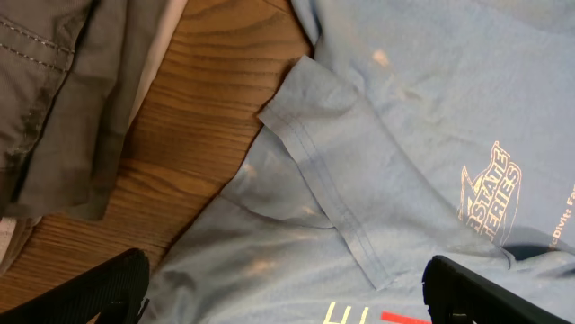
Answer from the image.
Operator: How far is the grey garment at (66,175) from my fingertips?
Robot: 109 millimetres from the fingertips.
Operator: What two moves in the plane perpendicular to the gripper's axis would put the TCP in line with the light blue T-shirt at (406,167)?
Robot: Shift 90 millimetres to the right and 28 millimetres down.
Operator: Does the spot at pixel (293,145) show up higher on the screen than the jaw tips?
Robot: Yes.
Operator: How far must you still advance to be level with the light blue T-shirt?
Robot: I'd say 125 millimetres.
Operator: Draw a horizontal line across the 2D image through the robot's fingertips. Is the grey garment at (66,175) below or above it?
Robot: The grey garment at (66,175) appears above the robot's fingertips in the 2D image.
